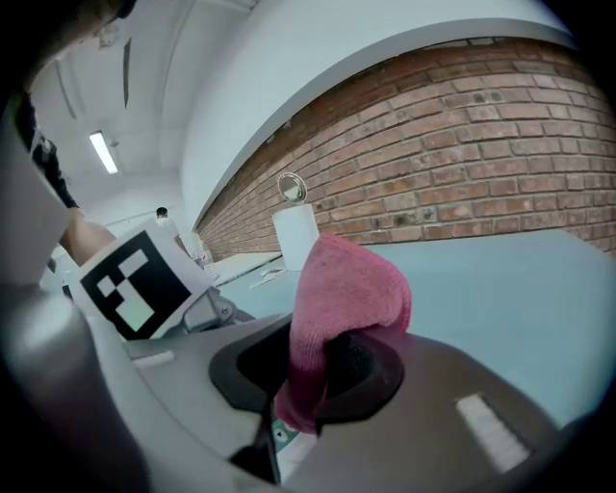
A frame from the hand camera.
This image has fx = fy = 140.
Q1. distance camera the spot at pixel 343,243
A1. I'd estimate 0.110 m.

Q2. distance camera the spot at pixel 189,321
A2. I'd estimate 0.069 m.

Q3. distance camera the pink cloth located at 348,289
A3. I'd estimate 0.092 m.

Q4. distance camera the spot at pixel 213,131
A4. I'd estimate 0.906 m.

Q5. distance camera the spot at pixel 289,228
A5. I'd estimate 0.482 m.

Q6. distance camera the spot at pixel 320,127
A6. I'd estimate 0.534 m.

